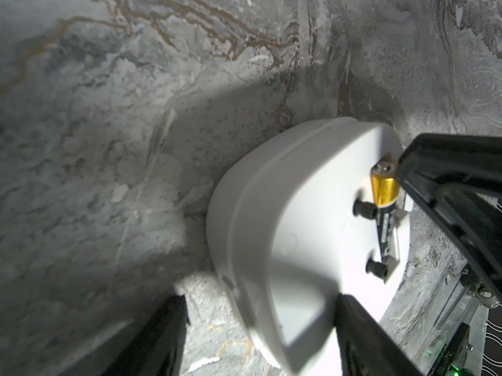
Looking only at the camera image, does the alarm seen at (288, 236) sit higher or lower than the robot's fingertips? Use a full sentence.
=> In the camera image, the alarm seen at (288, 236) appears higher than the robot's fingertips.
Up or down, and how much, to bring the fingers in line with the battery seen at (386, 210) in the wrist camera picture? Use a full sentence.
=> To bring the jaws onto the battery seen at (386, 210) vertically in the wrist view, the gripper should travel 2.8 cm up.
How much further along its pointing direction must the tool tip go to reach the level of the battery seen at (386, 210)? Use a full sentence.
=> Measured along the approach axis, the fingertips are short of the battery seen at (386, 210) by 2.1 cm.
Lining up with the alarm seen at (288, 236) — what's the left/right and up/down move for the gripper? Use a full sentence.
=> Relative to where the gripper currently aims, the alarm seen at (288, 236) lies 0.8 cm right and 3.8 cm up.
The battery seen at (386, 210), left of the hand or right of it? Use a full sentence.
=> To center on the battery seen at (386, 210), the arm must translate right.
